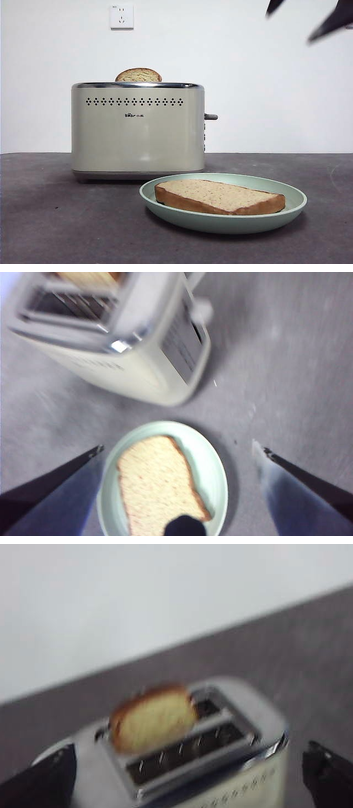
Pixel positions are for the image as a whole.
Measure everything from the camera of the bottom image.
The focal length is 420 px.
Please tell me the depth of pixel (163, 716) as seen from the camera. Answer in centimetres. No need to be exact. Approximately 50 centimetres.
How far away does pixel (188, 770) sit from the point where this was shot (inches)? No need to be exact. Approximately 18 inches.
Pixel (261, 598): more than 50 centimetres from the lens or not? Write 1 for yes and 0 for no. 1
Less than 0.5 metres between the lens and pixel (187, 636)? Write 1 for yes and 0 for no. 0
